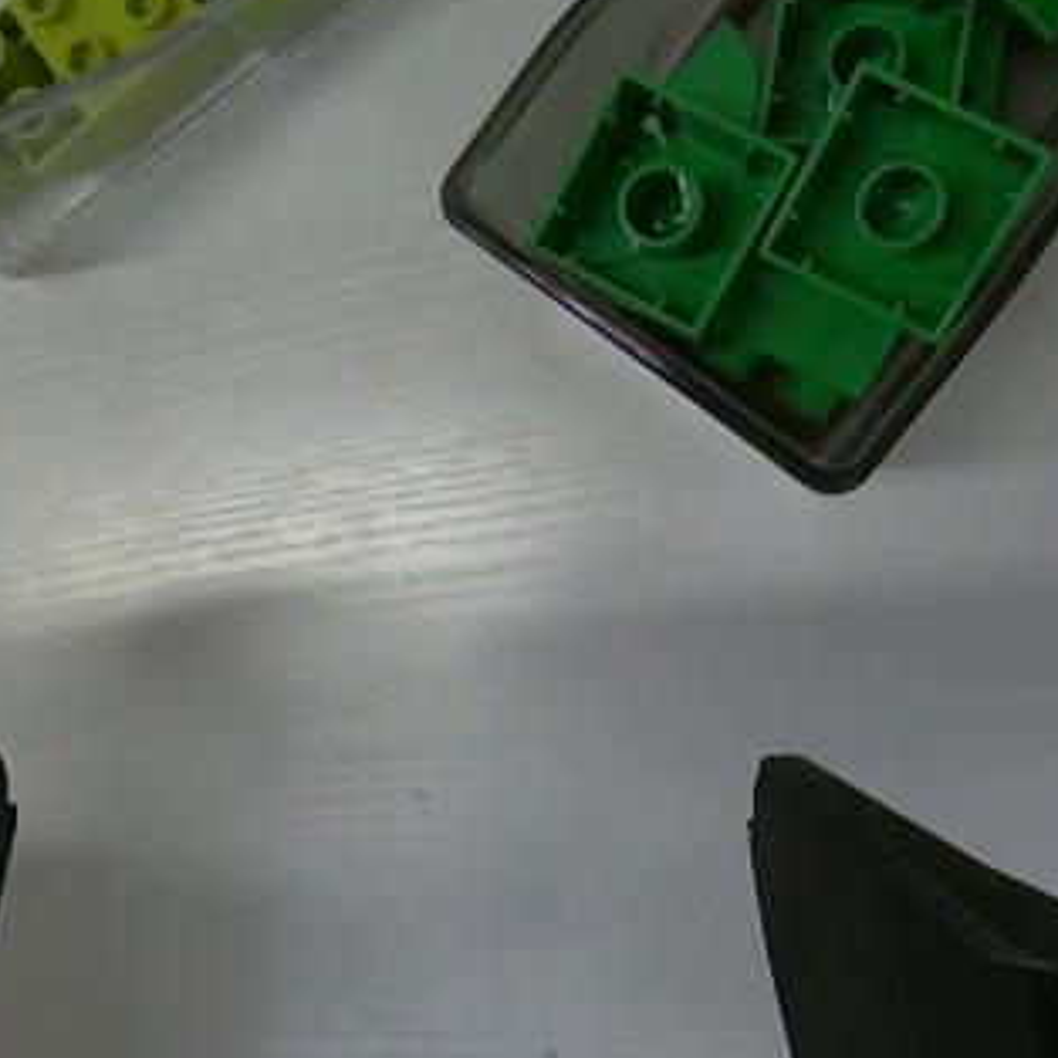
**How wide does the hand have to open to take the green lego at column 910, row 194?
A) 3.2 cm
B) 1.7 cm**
A

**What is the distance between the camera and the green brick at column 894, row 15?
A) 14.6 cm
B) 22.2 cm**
B

